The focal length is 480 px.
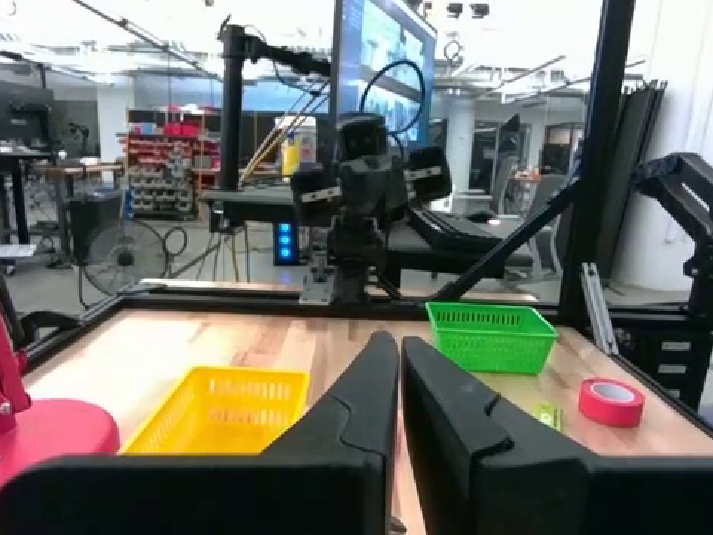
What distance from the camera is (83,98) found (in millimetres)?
4224

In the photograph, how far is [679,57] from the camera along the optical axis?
3.132 meters

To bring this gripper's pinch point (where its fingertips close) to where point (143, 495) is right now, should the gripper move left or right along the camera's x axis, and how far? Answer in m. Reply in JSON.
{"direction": "left", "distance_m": 0.026}

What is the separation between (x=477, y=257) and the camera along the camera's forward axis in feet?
3.214

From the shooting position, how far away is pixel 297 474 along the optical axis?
0.035 meters

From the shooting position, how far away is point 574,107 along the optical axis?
4.007 m

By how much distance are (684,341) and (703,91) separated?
10.220 ft

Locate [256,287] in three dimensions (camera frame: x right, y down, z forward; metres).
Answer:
(-0.175, 0.035, 0.838)

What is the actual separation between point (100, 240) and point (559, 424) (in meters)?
3.316

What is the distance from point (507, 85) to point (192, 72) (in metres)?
2.708

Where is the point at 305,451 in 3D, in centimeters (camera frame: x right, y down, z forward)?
(-0.6, 2.3, 5.9)

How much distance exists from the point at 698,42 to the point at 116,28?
4366 mm

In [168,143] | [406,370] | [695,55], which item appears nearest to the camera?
[406,370]

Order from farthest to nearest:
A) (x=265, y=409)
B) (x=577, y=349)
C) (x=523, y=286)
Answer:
(x=523, y=286)
(x=577, y=349)
(x=265, y=409)

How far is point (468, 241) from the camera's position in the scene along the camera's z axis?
0.978 meters

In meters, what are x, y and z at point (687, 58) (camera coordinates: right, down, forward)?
(2.147, -1.356, 3.113)

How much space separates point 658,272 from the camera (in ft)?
11.332

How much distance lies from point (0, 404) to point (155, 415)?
123 millimetres

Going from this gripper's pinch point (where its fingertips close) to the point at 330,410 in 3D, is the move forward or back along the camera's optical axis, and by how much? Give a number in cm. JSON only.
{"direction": "back", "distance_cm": 3.9}

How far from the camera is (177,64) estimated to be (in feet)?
13.699

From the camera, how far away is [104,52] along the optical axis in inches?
161.58

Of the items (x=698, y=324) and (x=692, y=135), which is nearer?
(x=698, y=324)

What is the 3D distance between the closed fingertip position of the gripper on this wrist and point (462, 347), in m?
0.507

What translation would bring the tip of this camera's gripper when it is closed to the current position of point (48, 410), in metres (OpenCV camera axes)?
(-0.277, 0.104, 0.301)

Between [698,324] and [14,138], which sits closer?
[698,324]

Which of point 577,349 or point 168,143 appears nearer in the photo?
point 577,349

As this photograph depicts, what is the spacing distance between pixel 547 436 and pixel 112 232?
11.742 ft
